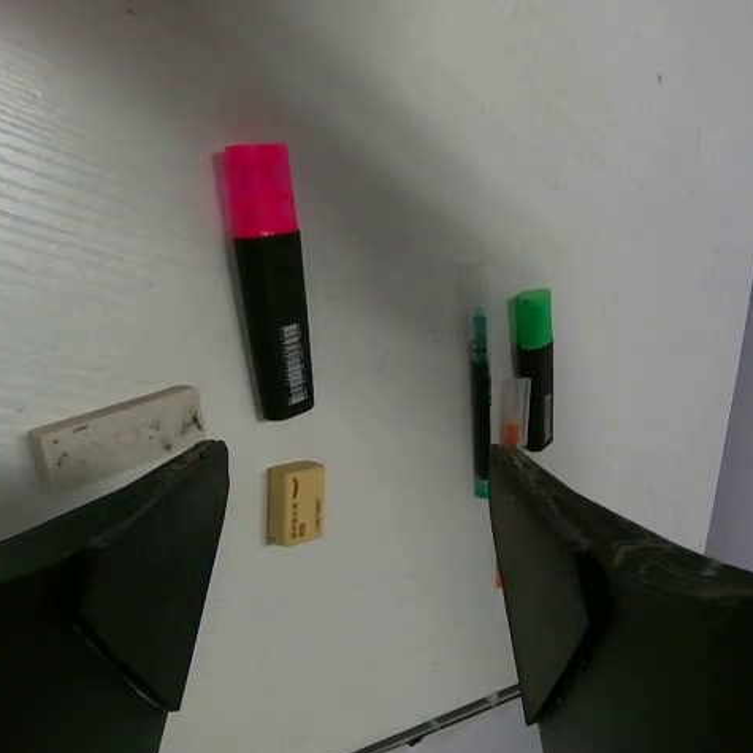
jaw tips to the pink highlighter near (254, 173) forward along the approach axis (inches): 4.6
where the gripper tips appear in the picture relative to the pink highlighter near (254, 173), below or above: below
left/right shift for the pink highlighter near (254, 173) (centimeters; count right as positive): -4.0
